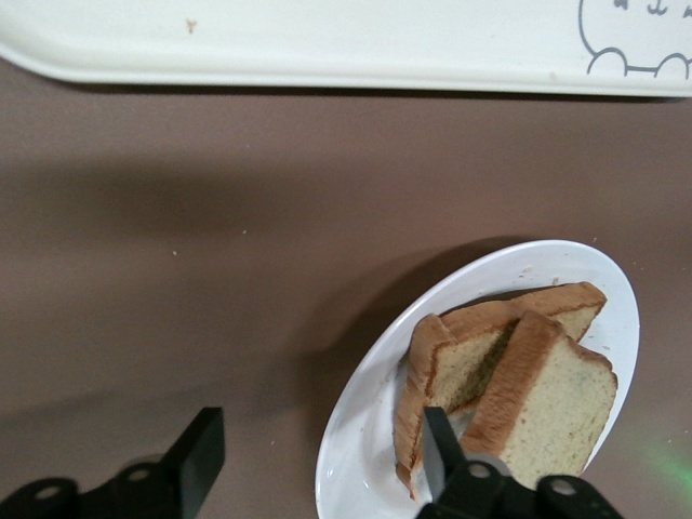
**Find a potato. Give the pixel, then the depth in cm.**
There isn't a potato in this view.

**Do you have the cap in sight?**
No.

**From where this photo was taken, how far away is point [524, 171]? No need to be exact. Answer in a sentence.**
It's 22 cm away.

**Point to a plate.**
[361, 443]

